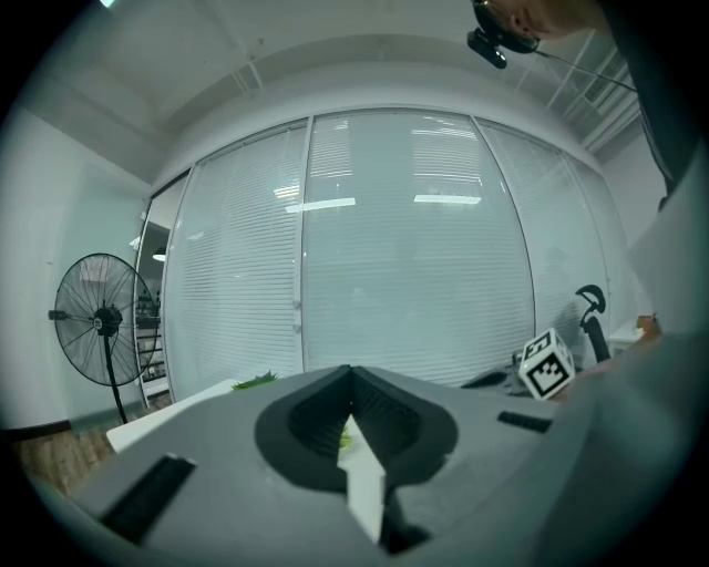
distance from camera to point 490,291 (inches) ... 23
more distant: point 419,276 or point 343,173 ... point 343,173
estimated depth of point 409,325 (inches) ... 24
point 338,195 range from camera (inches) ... 28
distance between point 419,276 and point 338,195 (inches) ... 20
